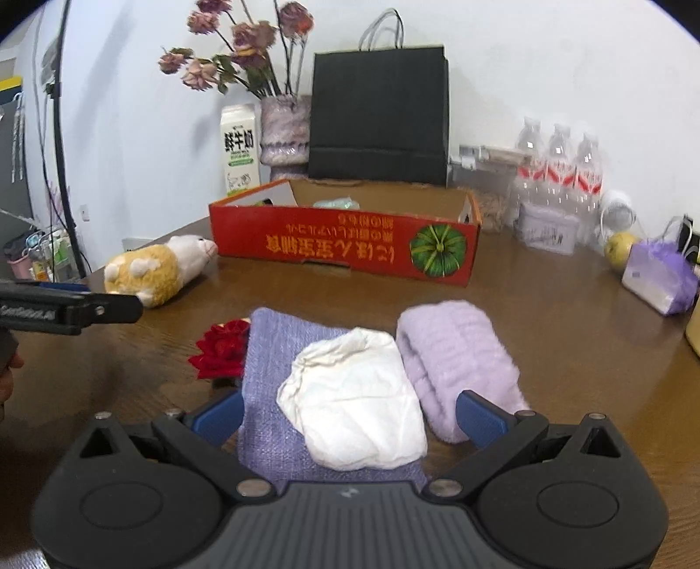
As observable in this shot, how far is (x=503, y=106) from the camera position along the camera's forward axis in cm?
48.2

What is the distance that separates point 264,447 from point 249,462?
0.038ft

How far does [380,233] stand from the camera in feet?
1.083

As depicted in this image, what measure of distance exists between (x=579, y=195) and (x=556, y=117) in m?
0.162

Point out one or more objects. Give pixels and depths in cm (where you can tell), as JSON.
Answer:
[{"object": "purple knitted cloth", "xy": [271, 412], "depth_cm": 17.0}, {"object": "apple", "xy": [618, 247], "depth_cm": 37.7}, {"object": "purple pouch", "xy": [660, 275]}, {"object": "red fabric rose", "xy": [220, 347], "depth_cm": 19.0}, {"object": "white crumpled cloth", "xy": [357, 404], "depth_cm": 17.0}, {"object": "fluffy lilac roll", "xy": [455, 358], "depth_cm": 17.7}]

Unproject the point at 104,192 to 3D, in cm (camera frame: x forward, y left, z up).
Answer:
(101.3, 105.0, 52.6)

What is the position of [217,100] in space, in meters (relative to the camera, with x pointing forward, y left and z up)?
(0.680, 0.360, 0.579)

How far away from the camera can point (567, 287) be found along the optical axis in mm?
346

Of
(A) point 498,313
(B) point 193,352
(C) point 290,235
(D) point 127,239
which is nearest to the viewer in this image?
(B) point 193,352

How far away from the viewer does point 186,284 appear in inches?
13.31

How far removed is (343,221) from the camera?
13.13 inches

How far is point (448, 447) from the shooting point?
0.161 meters

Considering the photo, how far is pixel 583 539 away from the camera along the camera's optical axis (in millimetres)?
34

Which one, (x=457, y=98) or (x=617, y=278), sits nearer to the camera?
(x=617, y=278)

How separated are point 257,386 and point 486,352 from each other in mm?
132

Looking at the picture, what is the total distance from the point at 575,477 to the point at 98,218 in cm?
167.8

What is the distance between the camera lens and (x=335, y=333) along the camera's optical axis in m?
0.230

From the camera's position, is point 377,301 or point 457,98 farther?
point 457,98
